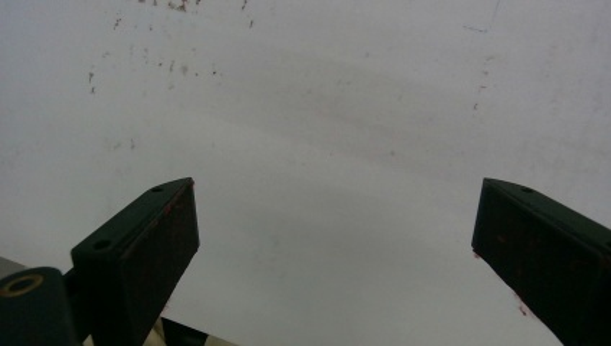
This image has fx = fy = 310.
farther from camera (point (149, 316) vs point (430, 293)): Point (430, 293)
deeper object, point (513, 75) vs point (33, 45): Point (33, 45)
point (427, 90) depth: 0.222 m
point (131, 105) camera range: 0.256 m
depth reading for point (225, 167): 0.251 m
